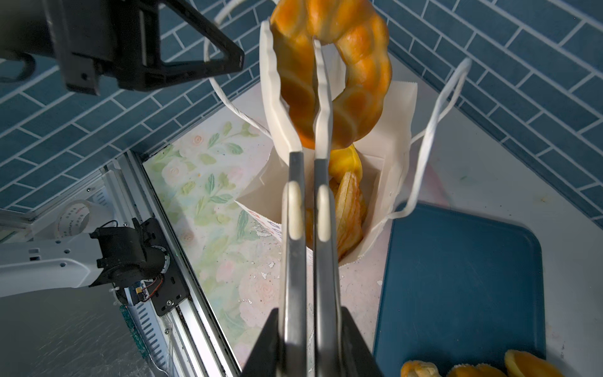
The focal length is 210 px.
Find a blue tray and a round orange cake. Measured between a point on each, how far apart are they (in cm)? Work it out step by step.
Blue tray: pixel (461, 309), depth ≈ 39.3 cm
Round orange cake: pixel (344, 22), depth ≈ 13.8 cm
Difference across the image ≈ 39.8 cm
Depth difference = 39.3 - 13.8 = 25.5 cm
Straight-line distance = √(difference across the image² + depth difference²) = √(39.8² + 25.5²) = 47.3 cm
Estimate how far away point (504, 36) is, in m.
0.40
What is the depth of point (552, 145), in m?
0.43
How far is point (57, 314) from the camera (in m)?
0.47
